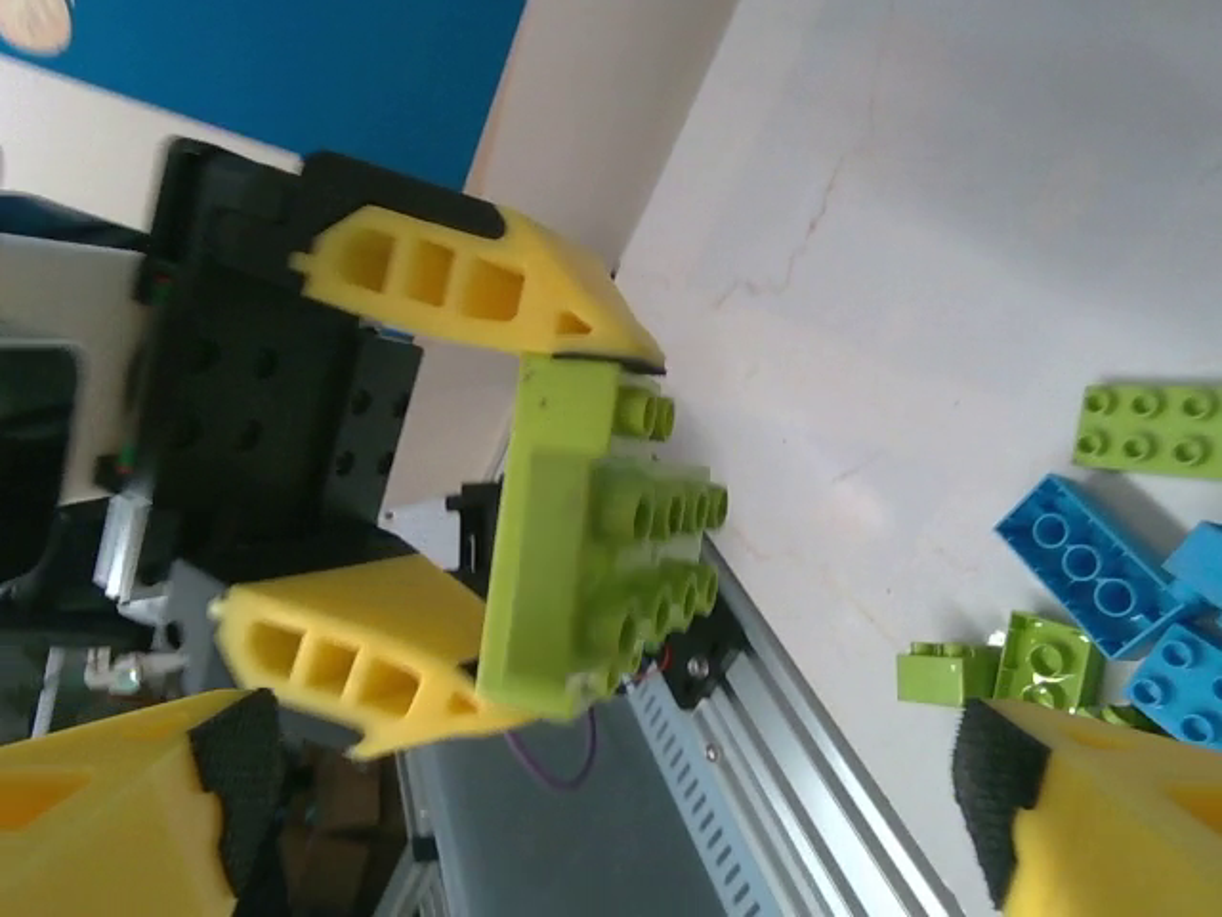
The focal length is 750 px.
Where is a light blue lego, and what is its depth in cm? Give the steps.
Pixel: (1093, 564)
Edges: (1025, 498), (1157, 631)
Span in pixels = sqrt((1157 - 1025)**2 + (631 - 498)**2) = 187 px
True span ~ 6.4 cm
Depth = focal length * true span / span in pixels = 750 * 6.4 / 187 = 25.7 cm
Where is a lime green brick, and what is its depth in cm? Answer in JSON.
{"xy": [569, 591], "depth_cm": 10.7}
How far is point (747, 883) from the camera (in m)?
0.416
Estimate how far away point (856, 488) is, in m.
0.391
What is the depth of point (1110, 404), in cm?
27.9
